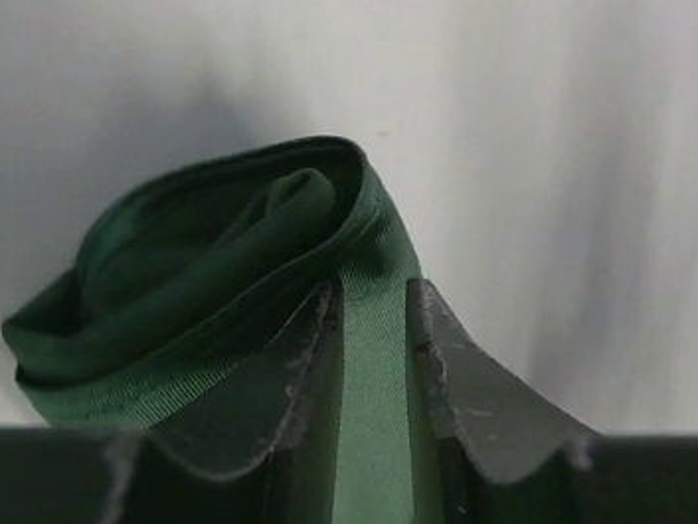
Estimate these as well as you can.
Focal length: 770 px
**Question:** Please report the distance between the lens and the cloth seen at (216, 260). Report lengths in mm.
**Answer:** 138 millimeters

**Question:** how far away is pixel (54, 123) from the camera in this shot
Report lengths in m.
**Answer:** 0.136 meters

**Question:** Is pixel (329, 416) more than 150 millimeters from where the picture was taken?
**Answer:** No

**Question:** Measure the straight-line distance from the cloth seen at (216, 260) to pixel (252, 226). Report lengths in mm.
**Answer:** 10 millimeters

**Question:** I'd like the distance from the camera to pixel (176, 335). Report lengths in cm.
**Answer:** 13.6 centimeters

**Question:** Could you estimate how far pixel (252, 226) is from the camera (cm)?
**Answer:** 14.4 centimeters

